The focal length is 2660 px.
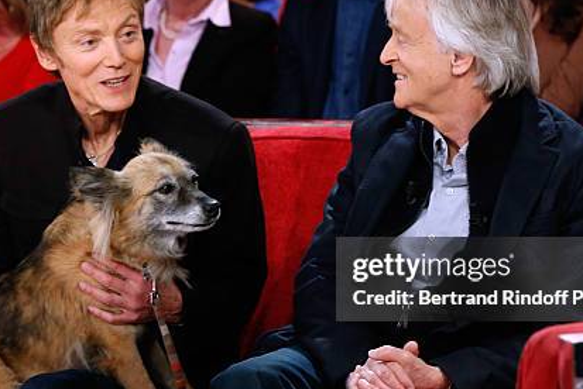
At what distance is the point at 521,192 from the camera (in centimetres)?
535

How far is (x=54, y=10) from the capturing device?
20.0ft

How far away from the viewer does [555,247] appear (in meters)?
5.38

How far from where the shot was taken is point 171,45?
31.3ft

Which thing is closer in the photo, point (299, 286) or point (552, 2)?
point (299, 286)

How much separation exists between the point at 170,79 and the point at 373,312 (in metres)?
3.84

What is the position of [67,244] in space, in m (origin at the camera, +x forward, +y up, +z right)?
(6.02, -0.11, -0.51)

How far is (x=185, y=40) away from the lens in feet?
31.2

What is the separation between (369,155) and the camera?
5821 mm

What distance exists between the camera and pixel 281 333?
6010 millimetres

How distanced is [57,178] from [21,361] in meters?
0.51

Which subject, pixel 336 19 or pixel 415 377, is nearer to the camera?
pixel 415 377

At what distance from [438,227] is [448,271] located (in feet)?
0.43

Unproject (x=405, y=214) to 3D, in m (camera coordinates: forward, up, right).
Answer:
(5.68, -0.04, 0.24)

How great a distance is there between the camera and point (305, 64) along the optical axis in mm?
9033

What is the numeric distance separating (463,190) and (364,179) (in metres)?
0.23

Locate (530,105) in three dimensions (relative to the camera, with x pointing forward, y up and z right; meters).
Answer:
(5.55, 0.19, 0.50)

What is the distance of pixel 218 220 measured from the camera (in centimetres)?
610

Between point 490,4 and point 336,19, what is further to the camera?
point 336,19

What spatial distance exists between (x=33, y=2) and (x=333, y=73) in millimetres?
2944

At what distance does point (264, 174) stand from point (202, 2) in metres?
2.82
